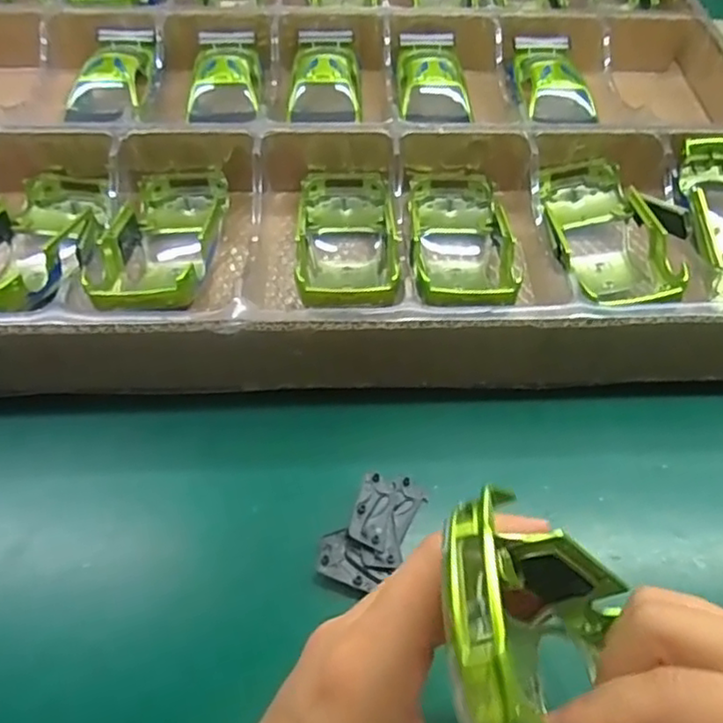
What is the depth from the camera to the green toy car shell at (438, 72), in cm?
47.1
